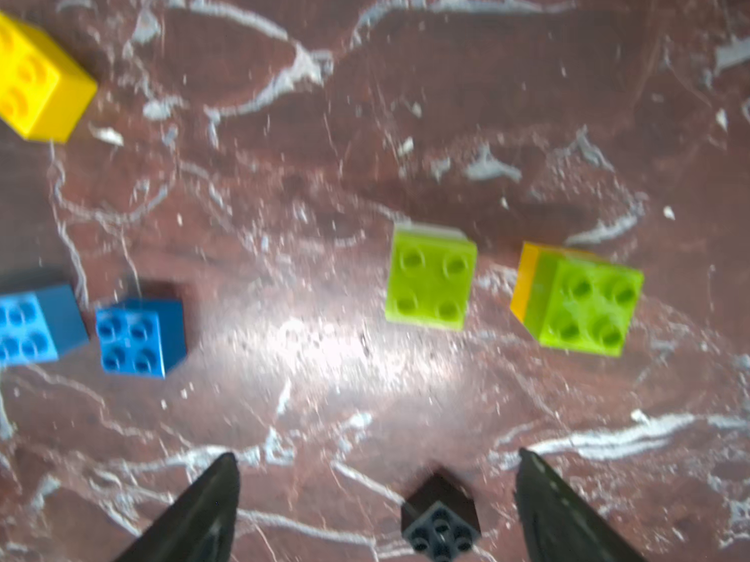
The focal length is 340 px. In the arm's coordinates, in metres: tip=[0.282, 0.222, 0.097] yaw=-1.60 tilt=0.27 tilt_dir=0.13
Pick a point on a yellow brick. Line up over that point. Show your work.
Yellow brick: at (20, 73)
Going straight down, the gripper lands at: (387, 342)
Error right in the image ≈ -0.155 m
Error up in the image ≈ 0.118 m
Image right, in the arm's axes = (cos(yaw), sin(yaw)) = (cos(-1.60), sin(-1.60)) = (-0.029, -1.000)
Image up, in the arm's axes = (-sin(yaw), cos(yaw)) = (1.000, -0.029)
Move = error right × image right + error up × image up = -0.155 × (-0.029, -1.000) + 0.118 × (1.000, -0.029) = (0.122, 0.152) m
Goal = tip + move = (0.282, 0.222) + (0.122, 0.152) = (0.404, 0.374) m
Distance to move = √(0.122² + 0.152²) = 0.195 m
Already lined up (within 0.02 m)? 0.195 ≥ 0.02, so no
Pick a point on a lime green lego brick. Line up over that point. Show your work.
Lime green lego brick: at (584, 298)
Going straight down, the gripper lands at: (387, 342)
Error right in the image ≈ 0.074 m
Error up in the image ≈ 0.036 m
Image right, in the arm's axes = (cos(yaw), sin(yaw)) = (cos(-1.60), sin(-1.60)) = (-0.029, -1.000)
Image up, in the arm's axes = (-sin(yaw), cos(yaw)) = (1.000, -0.029)
Move = error right × image right + error up × image up = 0.074 × (-0.029, -1.000) + 0.036 × (1.000, -0.029) = (0.034, -0.075) m
Goal = tip + move = (0.282, 0.222) + (0.034, -0.075) = (0.316, 0.147) m
Distance to move = √(0.034² + (-0.075)²) = 0.082 m
Already lined up (within 0.02 m)? 0.082 ≥ 0.02, so no
